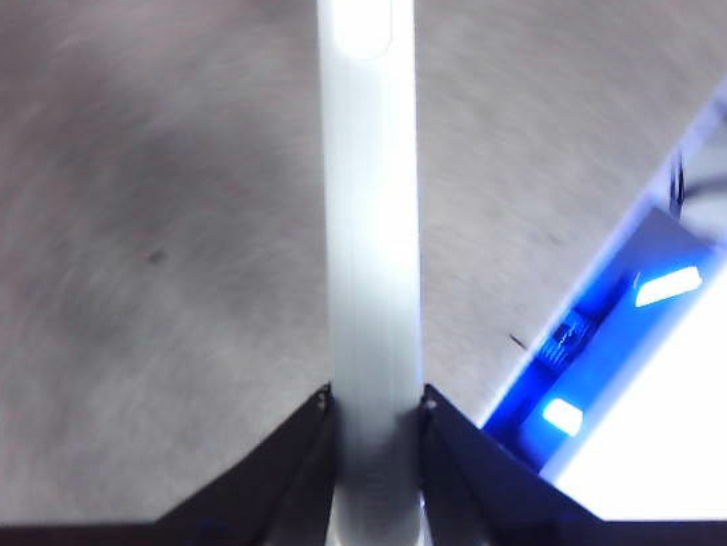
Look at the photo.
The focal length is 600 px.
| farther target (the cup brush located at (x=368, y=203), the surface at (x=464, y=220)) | the surface at (x=464, y=220) |
